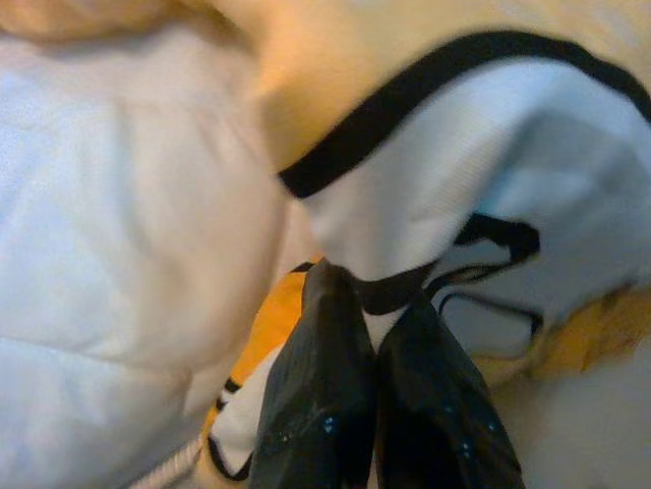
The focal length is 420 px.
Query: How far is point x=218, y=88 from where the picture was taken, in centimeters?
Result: 16.8 cm
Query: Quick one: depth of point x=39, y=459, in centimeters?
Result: 15.2 cm
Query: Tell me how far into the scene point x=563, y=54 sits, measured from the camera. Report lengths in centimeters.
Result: 6.0 cm
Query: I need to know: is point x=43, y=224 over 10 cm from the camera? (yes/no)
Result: yes
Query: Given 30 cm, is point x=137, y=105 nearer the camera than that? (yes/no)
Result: yes
